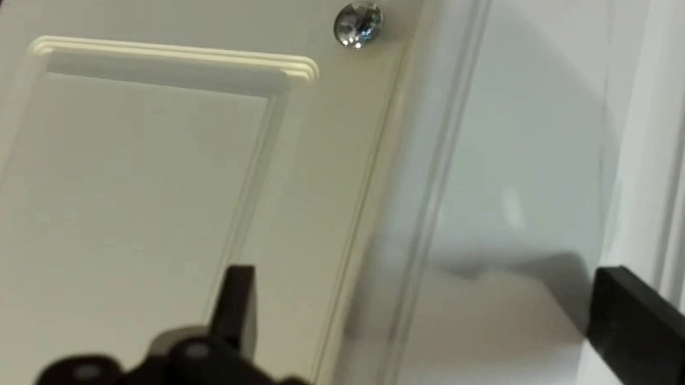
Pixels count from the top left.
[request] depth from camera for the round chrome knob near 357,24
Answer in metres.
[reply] 0.371 m
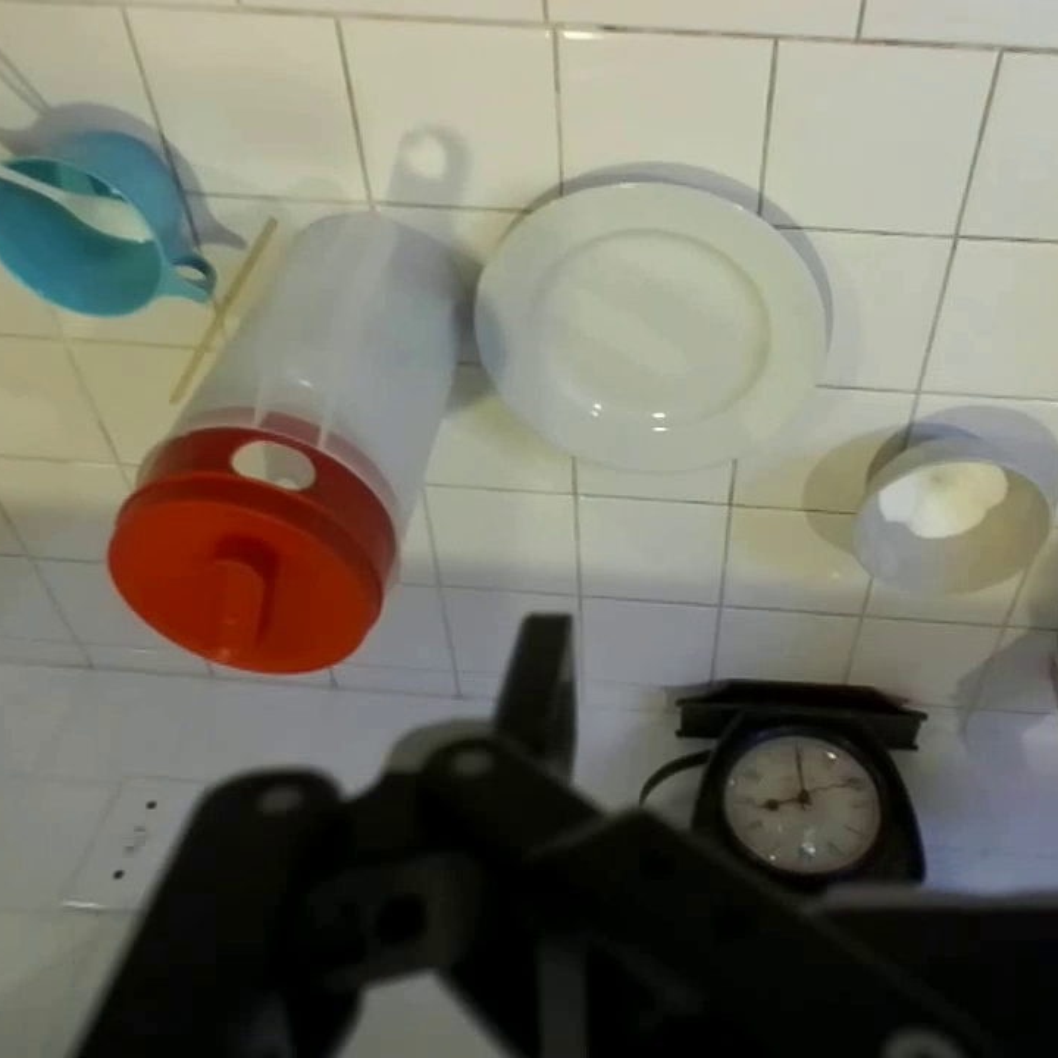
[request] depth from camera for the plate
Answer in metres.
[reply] 0.645 m
